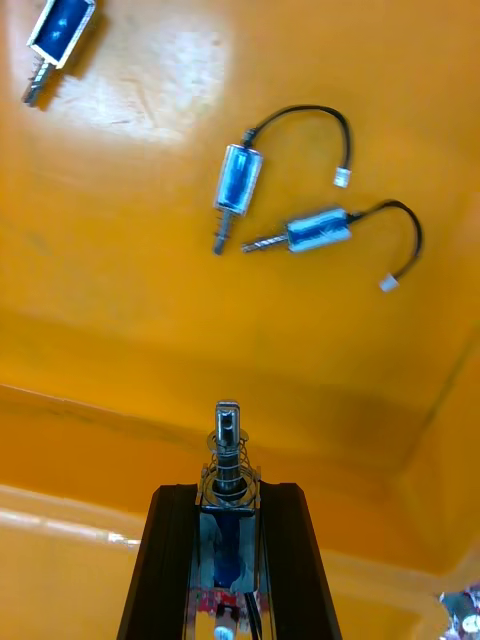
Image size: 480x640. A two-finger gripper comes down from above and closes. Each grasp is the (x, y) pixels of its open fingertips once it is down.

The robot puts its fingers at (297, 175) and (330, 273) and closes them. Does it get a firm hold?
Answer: Yes

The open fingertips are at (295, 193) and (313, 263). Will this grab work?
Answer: Yes

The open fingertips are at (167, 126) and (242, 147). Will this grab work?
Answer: No

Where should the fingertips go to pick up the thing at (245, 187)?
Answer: [[197, 182], [271, 201]]

